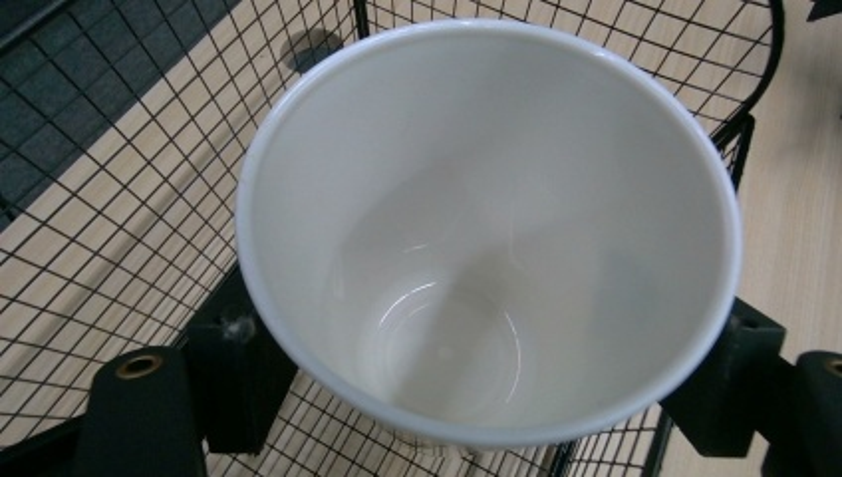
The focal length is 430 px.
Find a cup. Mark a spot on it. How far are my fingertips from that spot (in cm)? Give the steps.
Where the fingertips would meet: pixel (457, 267), depth: about 11.4 cm
Cup: pixel (489, 221), depth: about 10.4 cm
Ahead = object depth - fingertip depth = 10.4 - 11.4 = -1.0 cm
Right of the fingertips: about 0.7 cm
Down from the fingertips: about -1.2 cm
Straight-line distance = sqrt(ahead^2 + right^2 + down^2) = sqrt((-1.0)^2 + 0.7^2 + (-1.2)^2) = 1.7 cm
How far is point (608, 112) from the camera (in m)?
0.066
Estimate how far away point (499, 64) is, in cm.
6.9
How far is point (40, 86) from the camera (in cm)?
91.5
